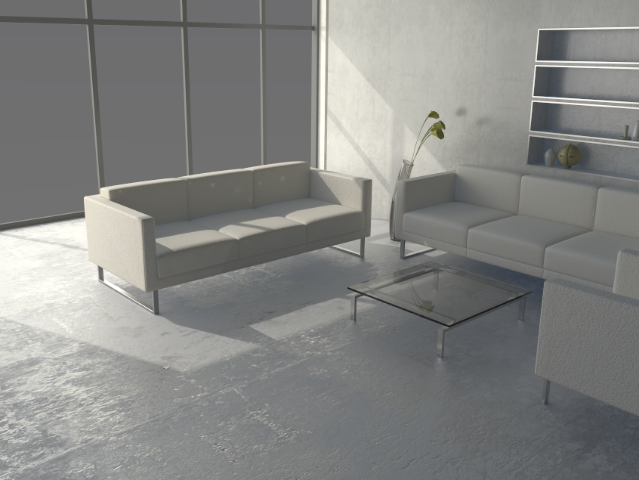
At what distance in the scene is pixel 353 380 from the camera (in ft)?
10.6

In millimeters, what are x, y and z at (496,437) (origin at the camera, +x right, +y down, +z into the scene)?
(723, 804, 2774)

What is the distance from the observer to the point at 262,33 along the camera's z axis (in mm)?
7068

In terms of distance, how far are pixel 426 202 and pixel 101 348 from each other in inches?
104

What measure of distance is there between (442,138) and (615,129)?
3.95 ft

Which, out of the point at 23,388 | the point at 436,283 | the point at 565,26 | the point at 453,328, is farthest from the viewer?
the point at 565,26

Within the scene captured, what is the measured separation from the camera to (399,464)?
258 cm

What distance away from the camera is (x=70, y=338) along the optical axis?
3625 mm

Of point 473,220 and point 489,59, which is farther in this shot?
point 489,59

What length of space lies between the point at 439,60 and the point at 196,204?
7.71 feet

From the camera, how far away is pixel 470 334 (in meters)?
3.75

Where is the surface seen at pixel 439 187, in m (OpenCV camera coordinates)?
(0.92, -0.40, 5.16)

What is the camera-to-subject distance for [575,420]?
2.90 m

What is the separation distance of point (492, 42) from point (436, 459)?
11.5 feet

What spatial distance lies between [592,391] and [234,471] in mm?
1471

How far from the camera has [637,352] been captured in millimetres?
2594

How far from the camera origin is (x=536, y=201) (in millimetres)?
4778

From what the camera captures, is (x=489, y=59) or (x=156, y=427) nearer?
(x=156, y=427)

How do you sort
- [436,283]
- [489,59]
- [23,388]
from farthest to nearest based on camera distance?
[489,59] → [436,283] → [23,388]

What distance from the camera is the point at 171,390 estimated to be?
3098mm

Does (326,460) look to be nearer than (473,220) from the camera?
Yes

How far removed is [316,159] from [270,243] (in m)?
3.65

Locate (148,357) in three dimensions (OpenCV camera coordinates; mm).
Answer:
(-875, 598, 3422)
